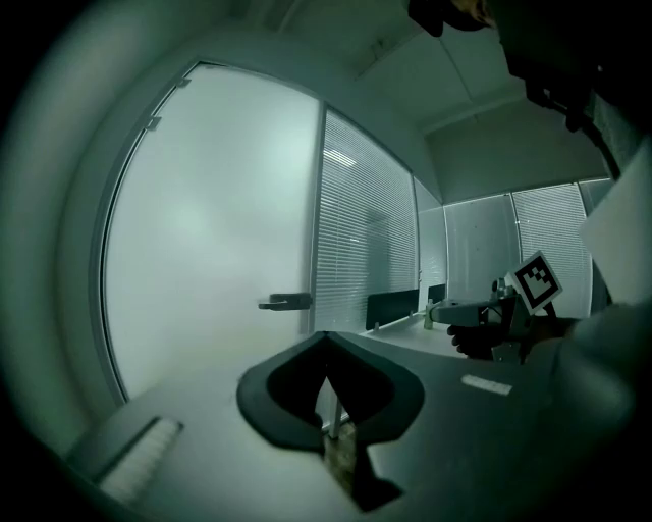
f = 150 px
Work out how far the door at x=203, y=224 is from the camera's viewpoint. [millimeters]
508 millimeters.
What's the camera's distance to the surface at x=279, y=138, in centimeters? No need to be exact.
69 centimeters.
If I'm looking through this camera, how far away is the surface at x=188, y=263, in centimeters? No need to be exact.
48 centimeters.
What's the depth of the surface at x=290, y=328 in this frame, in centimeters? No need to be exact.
70 centimeters.
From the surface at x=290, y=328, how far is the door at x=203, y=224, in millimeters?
602 millimeters.
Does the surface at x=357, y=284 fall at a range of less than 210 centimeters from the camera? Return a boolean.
True
